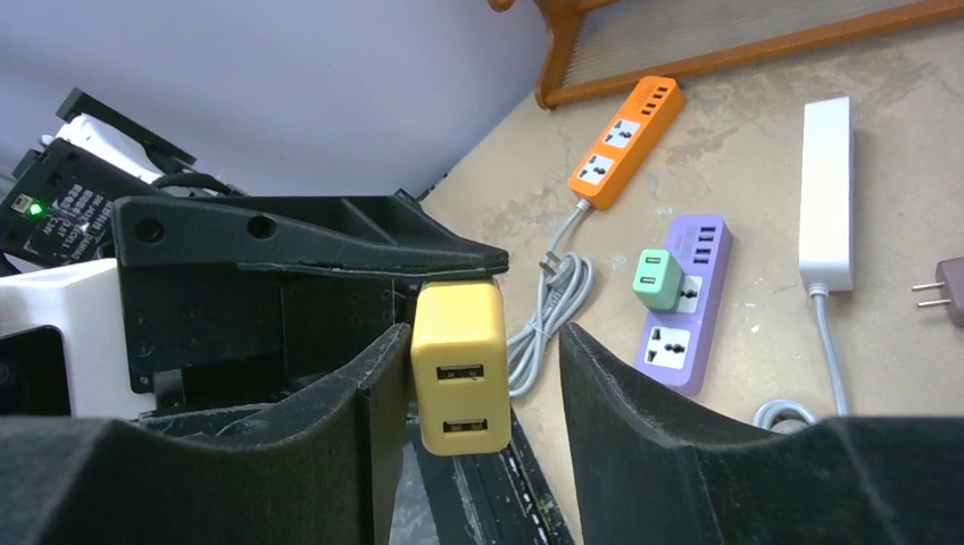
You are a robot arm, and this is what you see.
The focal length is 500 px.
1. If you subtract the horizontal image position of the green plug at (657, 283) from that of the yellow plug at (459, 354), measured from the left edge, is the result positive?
No
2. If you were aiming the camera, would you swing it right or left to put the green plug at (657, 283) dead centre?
Right
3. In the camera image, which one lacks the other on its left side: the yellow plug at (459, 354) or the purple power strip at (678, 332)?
The yellow plug
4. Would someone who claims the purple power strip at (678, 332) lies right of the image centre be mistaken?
No
